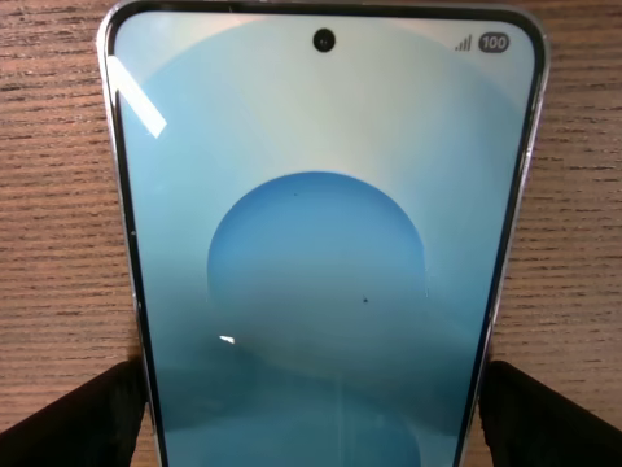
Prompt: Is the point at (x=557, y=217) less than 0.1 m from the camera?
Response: Yes.

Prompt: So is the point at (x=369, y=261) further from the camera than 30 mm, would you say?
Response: Yes.

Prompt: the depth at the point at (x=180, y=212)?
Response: 7.8 cm.

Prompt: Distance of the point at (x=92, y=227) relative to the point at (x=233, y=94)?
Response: 4.1 cm.

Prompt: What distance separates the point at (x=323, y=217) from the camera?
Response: 7.8 cm.

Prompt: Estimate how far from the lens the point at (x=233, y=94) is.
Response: 7.1 cm.

